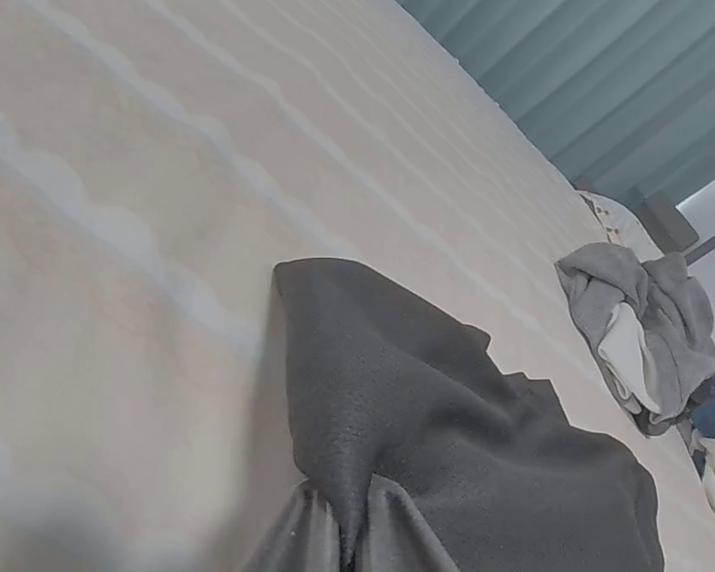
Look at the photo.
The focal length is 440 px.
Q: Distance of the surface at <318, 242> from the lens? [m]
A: 0.200 m
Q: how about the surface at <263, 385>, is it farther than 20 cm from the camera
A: nope
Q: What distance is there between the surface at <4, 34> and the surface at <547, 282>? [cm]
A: 47.5 cm
